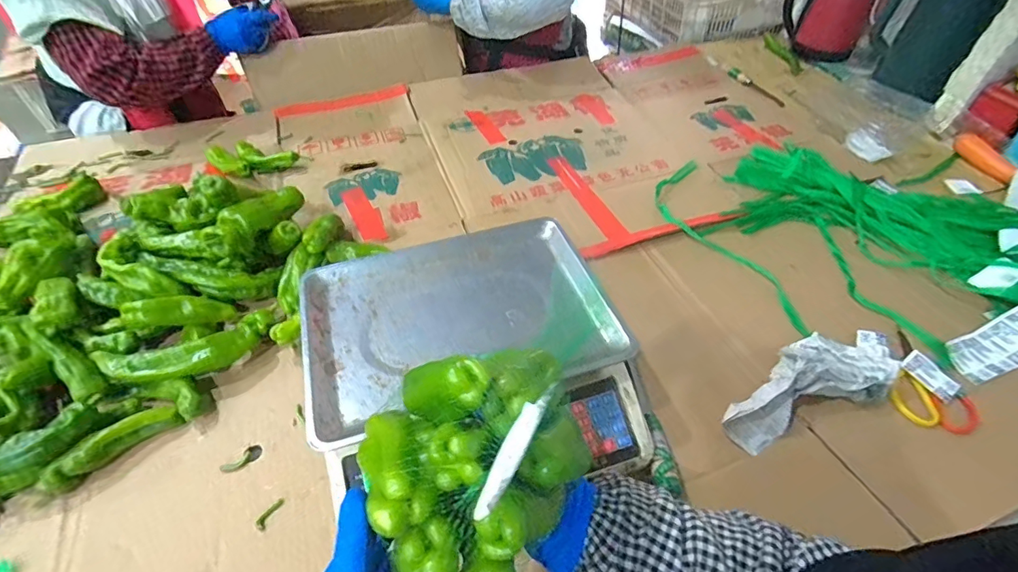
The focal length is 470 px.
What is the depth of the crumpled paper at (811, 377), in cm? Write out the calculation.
Endpoints: (722, 424), (891, 349)
Real size: about 22.8 cm
Size in pixels = sqrt((891 - 722)^2 + (424 - 349)^2) = 185 px
Depth = focal length * real size / size in pixels = 470 * 22.8 / 185 = 57.9 cm
